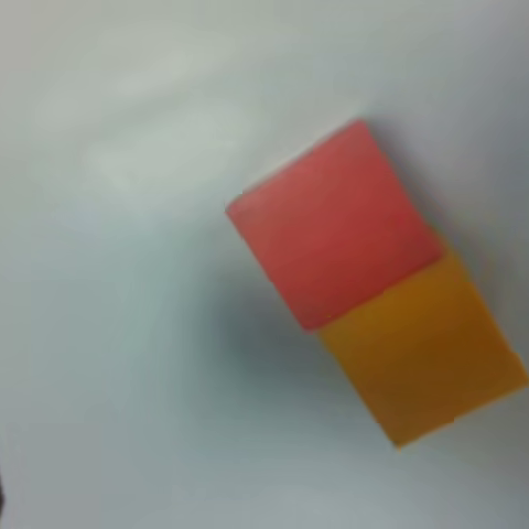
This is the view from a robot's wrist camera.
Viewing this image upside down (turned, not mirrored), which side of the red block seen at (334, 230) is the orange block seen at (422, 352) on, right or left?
left
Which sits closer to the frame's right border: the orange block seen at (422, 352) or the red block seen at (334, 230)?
the orange block
